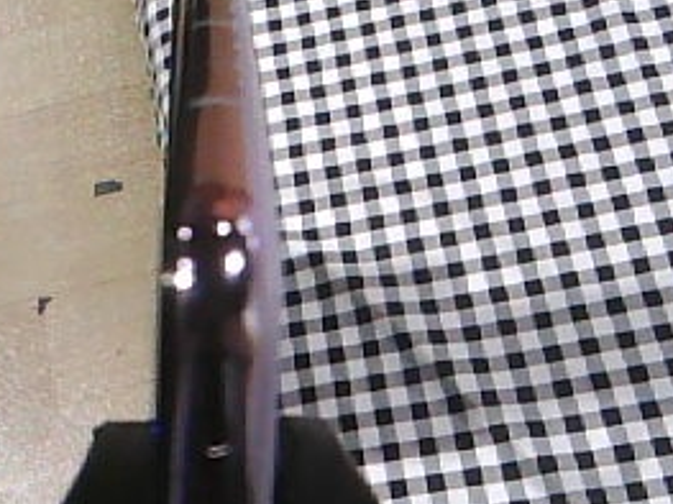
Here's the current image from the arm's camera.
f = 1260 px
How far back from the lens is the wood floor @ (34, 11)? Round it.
158 cm
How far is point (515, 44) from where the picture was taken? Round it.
82 cm
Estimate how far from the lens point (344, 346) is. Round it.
74 cm
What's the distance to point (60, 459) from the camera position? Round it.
132 cm
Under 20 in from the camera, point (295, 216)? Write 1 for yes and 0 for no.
0
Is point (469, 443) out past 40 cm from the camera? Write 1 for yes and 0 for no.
1
